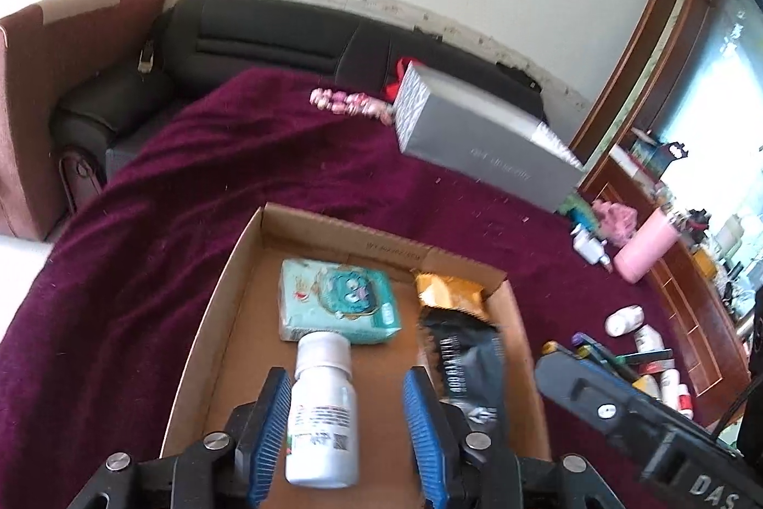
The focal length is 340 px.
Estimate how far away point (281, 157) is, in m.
0.316
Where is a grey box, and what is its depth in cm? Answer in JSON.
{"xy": [447, 122], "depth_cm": 37.9}
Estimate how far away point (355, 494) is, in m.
0.155
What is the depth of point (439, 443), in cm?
7.6
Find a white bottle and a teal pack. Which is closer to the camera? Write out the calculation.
White bottle: pixel (322, 423), depth ≈ 14.4 cm
Teal pack: pixel (349, 301), depth ≈ 21.2 cm
Depths: 14.4 < 21.2
Answer: white bottle
